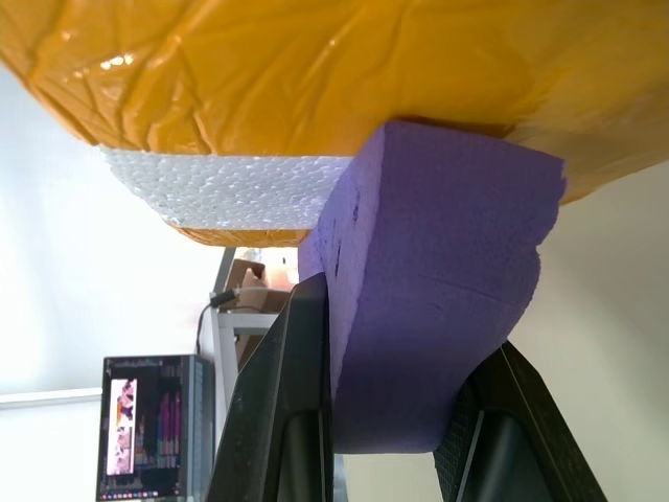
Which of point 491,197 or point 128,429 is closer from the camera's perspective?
point 491,197

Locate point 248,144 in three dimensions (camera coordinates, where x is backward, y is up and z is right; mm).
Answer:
(-65, 17, -14)

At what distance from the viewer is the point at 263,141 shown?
2.53 inches

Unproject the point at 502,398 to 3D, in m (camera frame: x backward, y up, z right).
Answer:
(-0.063, -0.022, 0.026)

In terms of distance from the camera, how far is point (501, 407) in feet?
0.202

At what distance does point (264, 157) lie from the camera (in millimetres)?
68

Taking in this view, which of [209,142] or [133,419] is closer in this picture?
[209,142]

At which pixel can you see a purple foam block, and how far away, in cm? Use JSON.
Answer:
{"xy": [439, 271], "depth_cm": 5.7}

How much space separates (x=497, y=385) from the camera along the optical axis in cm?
6.5

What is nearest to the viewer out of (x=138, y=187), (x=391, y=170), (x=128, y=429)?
(x=391, y=170)

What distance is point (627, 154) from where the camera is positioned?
2.61 inches

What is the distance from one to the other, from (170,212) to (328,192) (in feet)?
0.123

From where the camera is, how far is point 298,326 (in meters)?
0.070

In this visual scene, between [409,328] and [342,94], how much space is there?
34 millimetres

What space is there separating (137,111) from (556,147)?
63 millimetres

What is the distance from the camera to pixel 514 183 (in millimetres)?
56

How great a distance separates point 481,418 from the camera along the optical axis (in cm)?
6.2
